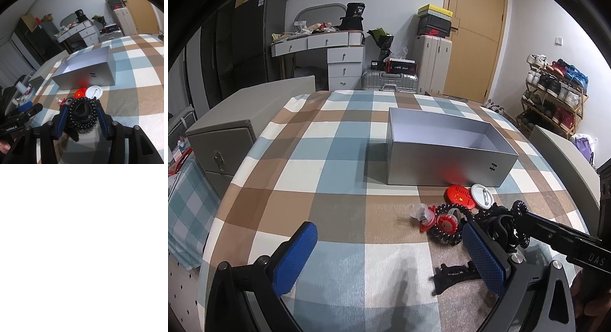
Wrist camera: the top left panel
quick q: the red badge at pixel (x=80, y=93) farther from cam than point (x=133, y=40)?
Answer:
no
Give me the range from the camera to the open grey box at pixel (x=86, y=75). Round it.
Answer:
18 cm
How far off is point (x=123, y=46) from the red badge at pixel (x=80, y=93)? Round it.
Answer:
28 cm
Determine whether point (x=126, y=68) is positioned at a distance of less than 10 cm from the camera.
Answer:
no
